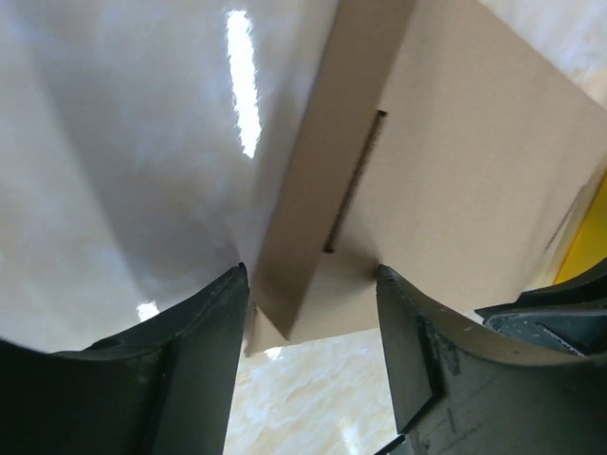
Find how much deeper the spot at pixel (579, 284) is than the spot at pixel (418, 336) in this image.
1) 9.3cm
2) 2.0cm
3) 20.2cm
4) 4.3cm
3)
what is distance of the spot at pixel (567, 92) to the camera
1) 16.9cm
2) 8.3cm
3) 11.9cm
1)
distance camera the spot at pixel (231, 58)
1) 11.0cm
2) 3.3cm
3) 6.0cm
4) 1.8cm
1)
